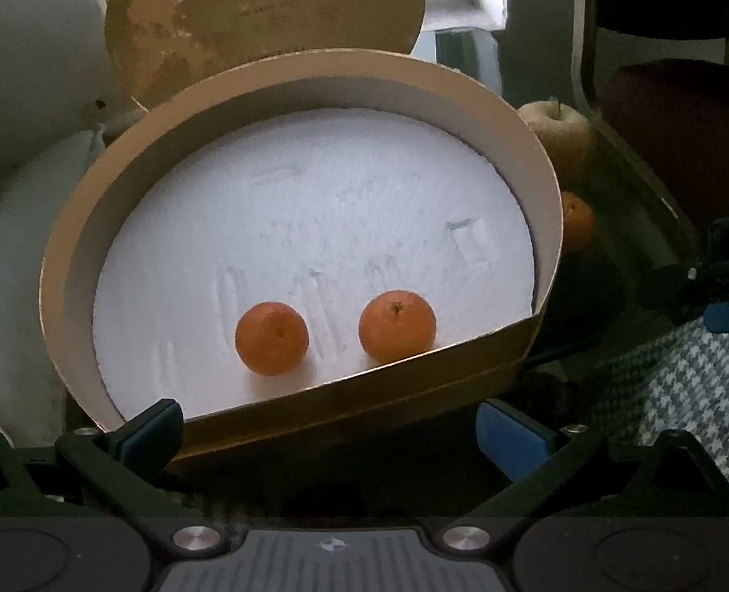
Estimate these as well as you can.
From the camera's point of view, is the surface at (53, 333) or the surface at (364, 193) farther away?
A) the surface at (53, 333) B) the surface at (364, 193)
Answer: B
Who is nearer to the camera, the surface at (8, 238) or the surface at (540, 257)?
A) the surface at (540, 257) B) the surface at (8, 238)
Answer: A
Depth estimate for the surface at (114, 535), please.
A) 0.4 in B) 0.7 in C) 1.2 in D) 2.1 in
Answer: D
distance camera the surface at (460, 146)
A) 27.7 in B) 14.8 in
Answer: B
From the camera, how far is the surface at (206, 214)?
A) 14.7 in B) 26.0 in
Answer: A
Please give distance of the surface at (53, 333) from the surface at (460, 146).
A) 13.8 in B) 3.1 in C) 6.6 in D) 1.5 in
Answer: A
